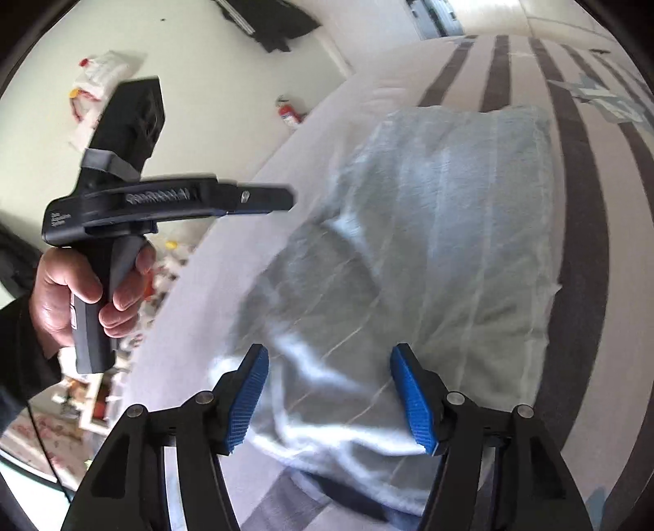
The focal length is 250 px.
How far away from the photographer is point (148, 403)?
279 millimetres

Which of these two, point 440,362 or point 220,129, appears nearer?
point 440,362

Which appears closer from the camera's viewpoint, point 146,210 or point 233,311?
point 146,210

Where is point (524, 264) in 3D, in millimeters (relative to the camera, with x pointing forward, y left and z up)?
(117, -114, 12)

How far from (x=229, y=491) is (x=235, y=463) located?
0.100ft

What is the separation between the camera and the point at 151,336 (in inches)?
14.41

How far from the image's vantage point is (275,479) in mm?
142

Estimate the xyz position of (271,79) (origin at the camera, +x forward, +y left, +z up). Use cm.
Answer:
(129.2, 39.0, 139.8)

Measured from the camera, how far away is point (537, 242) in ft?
0.382

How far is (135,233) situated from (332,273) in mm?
117

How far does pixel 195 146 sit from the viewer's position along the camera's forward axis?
121.5cm

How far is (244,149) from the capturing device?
1421mm

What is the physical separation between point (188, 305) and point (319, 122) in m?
0.402

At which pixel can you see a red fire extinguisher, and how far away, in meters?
(287, 112), 1.394 meters

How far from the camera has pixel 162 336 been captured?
33.6 centimetres

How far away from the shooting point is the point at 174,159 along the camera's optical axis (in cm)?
116.3

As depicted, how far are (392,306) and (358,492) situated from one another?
0.111 metres

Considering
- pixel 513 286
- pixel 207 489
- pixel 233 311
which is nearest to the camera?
pixel 207 489
